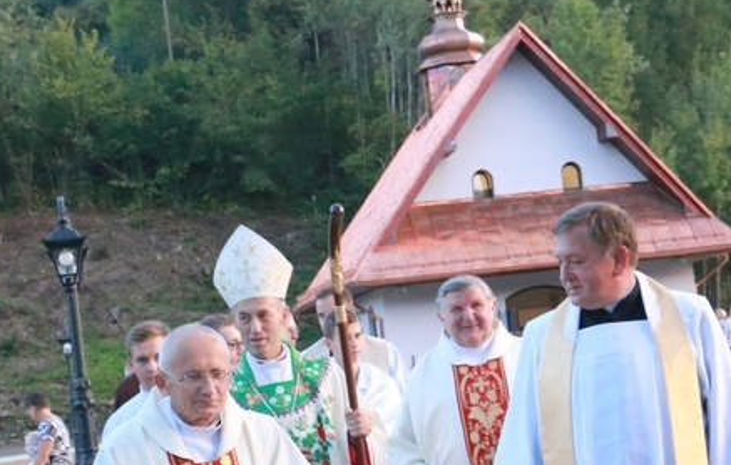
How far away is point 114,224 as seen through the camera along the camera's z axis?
2088 inches

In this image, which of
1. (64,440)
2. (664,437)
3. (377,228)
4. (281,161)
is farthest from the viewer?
(281,161)

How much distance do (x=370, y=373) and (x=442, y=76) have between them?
25.3 meters

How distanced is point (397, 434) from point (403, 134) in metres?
45.1

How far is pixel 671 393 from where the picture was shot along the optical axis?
550 cm

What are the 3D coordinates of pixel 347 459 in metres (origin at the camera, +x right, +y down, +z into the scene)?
(-0.09, 1.06, 7.76)

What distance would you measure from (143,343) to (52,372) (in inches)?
1457

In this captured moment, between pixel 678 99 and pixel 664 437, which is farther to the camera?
pixel 678 99

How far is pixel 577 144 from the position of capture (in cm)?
2711

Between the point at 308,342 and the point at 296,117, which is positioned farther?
the point at 296,117

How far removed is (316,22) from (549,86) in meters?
30.3

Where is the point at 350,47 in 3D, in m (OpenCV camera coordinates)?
(-0.51, -6.23, 55.98)

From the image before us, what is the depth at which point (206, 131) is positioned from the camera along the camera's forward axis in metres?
55.5

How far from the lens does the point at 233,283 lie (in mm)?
8367

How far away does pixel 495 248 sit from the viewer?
84.2 feet

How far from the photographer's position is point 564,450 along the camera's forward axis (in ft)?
18.7

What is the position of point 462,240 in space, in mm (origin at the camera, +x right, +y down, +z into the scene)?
(1511, 117, 25834)

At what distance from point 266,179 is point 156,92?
5.95 metres

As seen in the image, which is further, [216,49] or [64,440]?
[216,49]

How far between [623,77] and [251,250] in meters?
43.3

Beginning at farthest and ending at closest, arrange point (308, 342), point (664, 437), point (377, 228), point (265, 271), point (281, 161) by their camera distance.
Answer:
point (281, 161) > point (308, 342) > point (377, 228) > point (265, 271) > point (664, 437)

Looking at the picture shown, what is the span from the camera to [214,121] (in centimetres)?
5580

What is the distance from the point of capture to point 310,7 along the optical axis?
55.5m
